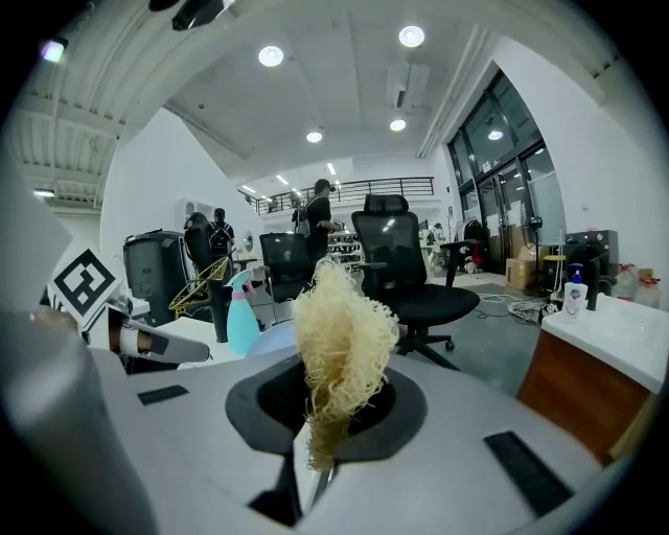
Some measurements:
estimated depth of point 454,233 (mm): 3974
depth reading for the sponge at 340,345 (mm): 75
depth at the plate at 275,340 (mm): 352
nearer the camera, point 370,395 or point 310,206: point 370,395
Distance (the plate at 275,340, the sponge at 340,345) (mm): 342
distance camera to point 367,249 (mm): 1000
